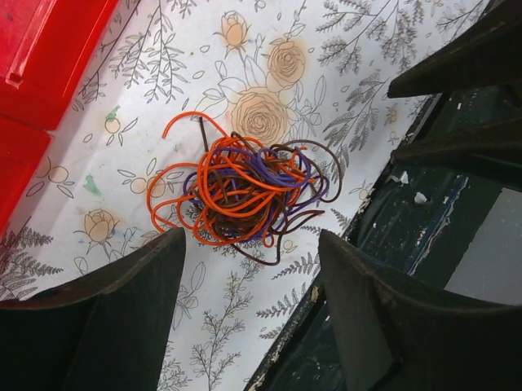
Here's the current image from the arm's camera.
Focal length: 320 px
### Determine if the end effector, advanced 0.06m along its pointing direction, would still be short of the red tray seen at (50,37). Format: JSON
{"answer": false}

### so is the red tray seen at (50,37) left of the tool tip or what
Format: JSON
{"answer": true}

